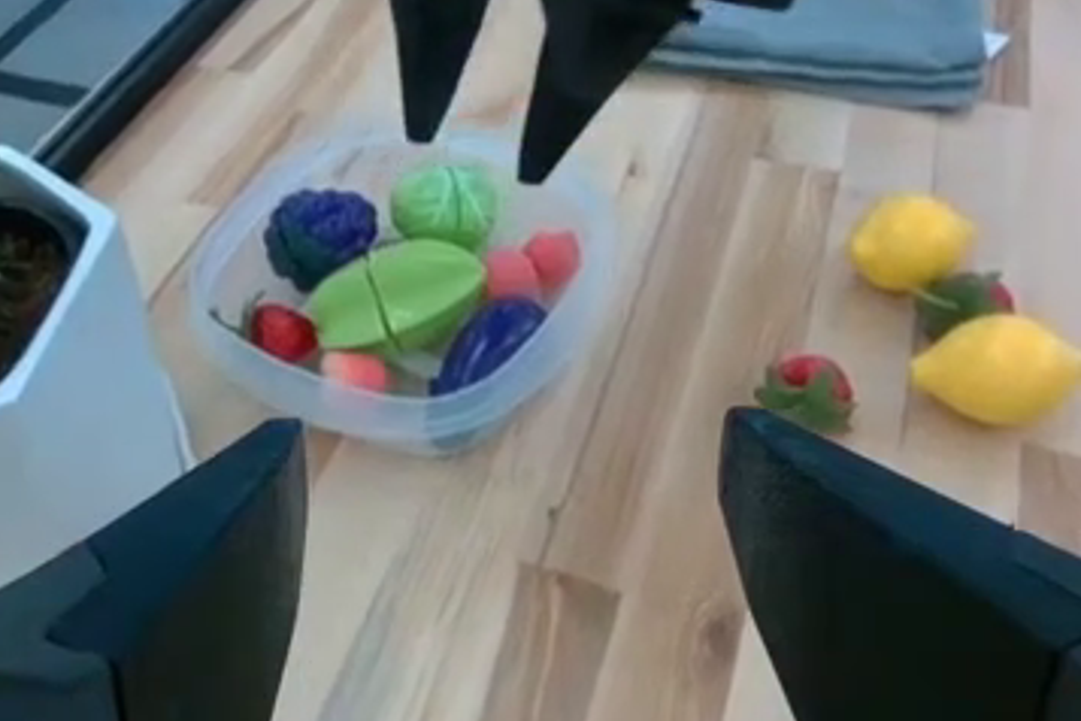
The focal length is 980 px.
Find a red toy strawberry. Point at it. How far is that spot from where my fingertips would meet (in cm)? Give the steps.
Where the fingertips would meet: at (510, 457), depth ≈ 11.0 cm
Red toy strawberry: at (809, 392), depth ≈ 38.3 cm
Forward = object depth − fingertip depth = 38.3 − 11.0 = 27.3 cm
Right of the fingertips ≈ 14.3 cm
Down from the fingertips ≈ 2.3 cm
Distance = √(forward² + right² + down²) = √(27.3² + 14.3² + 2.3²) = 30.9 cm
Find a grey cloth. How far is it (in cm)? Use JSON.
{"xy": [876, 37], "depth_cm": 56.3}
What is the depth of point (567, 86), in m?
0.33
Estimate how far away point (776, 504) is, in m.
0.09
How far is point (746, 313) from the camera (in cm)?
45.1
